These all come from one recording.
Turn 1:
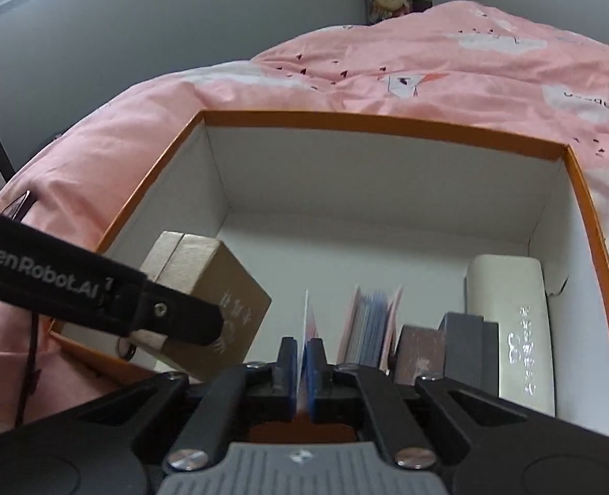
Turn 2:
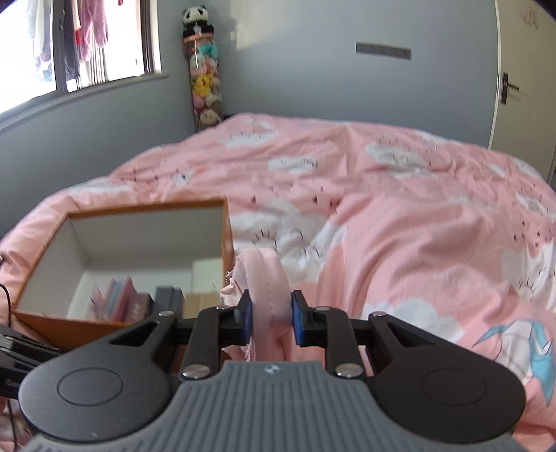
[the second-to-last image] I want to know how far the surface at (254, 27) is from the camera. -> Approximately 152.9 centimeters
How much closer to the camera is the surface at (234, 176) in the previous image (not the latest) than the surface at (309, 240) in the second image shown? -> 10.5 centimeters
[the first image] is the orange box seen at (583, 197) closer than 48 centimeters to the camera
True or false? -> True
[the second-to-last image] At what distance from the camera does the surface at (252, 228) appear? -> Approximately 37.2 centimeters
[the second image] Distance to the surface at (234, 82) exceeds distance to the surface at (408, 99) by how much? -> Approximately 41.6 centimeters
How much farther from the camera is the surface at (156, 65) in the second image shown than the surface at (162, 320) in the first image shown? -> 151.4 centimeters
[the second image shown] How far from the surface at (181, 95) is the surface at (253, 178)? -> Approximately 185.6 centimeters
